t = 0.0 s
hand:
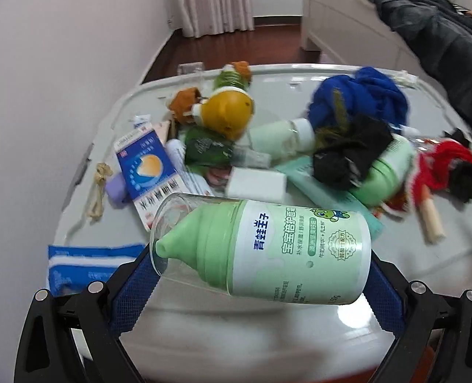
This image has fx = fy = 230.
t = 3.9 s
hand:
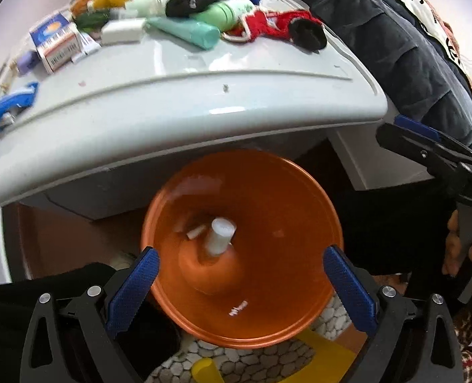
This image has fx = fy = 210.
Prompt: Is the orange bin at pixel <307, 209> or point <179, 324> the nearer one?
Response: Point <179, 324>

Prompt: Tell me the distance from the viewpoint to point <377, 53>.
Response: Approx. 28.4 centimetres

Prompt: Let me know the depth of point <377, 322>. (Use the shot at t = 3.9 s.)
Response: Approx. 5.1 centimetres

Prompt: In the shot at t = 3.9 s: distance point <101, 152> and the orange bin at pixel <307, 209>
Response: Approx. 26.5 centimetres

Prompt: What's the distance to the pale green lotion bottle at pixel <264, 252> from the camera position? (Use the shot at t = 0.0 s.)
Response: Approx. 8.3 centimetres

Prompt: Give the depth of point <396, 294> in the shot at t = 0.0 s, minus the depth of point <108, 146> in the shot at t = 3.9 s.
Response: -6.9 centimetres

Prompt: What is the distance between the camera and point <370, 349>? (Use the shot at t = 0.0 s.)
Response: Approx. 12.5 centimetres

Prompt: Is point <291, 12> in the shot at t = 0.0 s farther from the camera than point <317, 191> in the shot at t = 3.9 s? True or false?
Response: True

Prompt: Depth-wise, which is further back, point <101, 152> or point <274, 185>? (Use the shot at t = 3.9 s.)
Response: Point <274, 185>

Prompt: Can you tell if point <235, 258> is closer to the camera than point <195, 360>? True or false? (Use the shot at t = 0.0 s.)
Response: True

